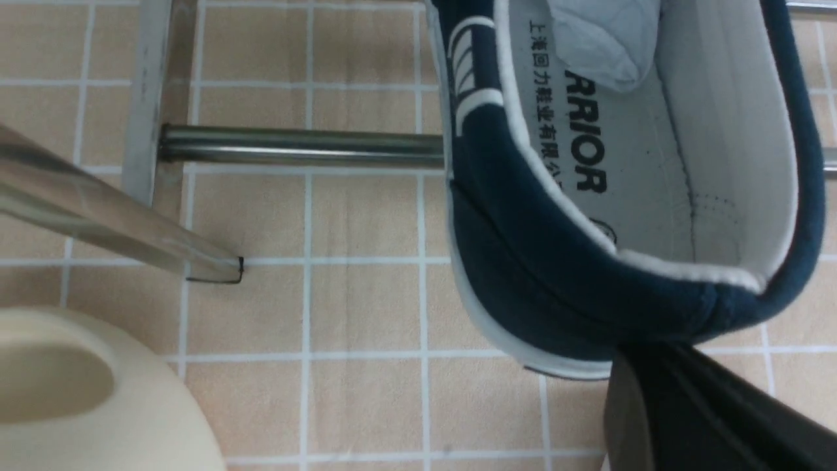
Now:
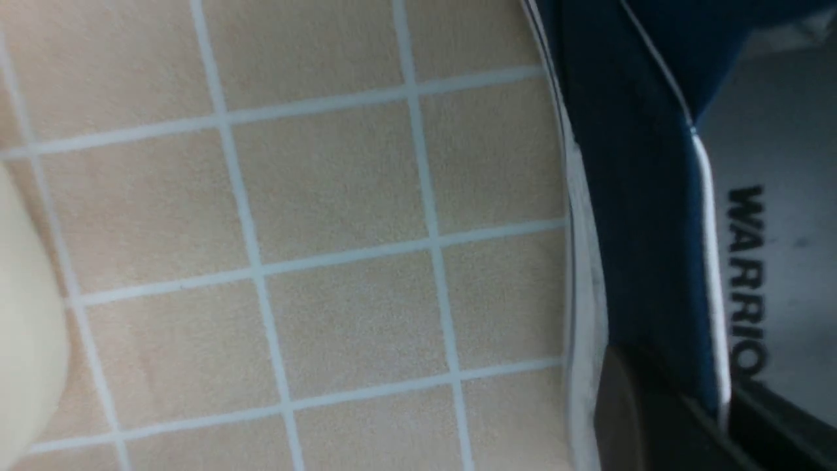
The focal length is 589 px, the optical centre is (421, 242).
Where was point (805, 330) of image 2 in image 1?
out of view
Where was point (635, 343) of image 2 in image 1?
on the gripper
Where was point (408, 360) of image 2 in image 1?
out of view
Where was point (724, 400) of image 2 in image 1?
on the gripper
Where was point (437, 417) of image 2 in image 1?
out of view
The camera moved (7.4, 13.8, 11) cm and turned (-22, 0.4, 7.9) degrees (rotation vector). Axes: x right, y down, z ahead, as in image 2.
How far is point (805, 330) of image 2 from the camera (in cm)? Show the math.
Match in image 1: out of view, so can't triangulate
Depth by eye ≈ 15.7 cm
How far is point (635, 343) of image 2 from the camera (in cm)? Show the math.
Match in image 1: it moves with the camera, so can't triangulate
Depth by eye ≈ 12.5 cm
